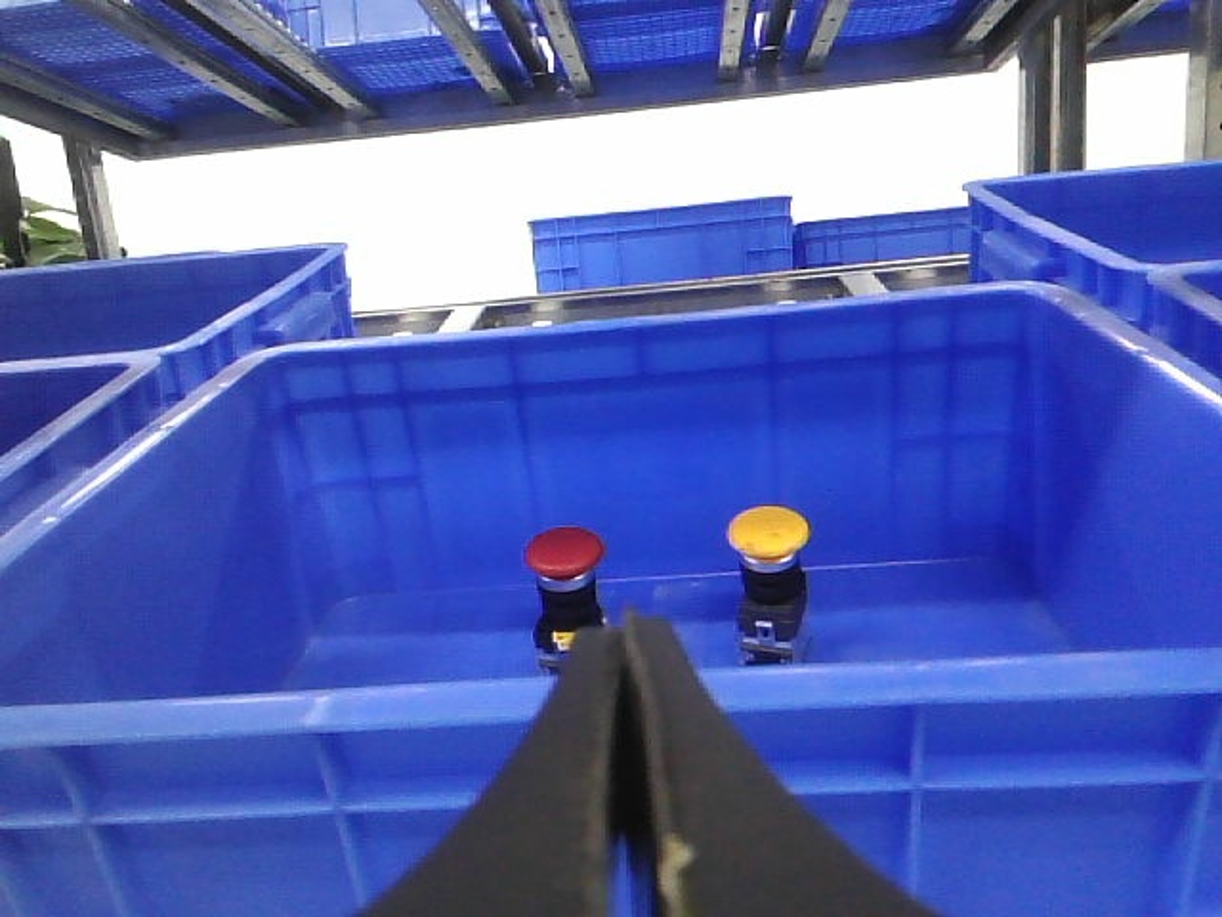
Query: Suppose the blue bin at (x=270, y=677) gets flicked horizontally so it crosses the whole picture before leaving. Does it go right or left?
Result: Right
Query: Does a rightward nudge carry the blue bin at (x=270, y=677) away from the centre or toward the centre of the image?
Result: Toward the centre
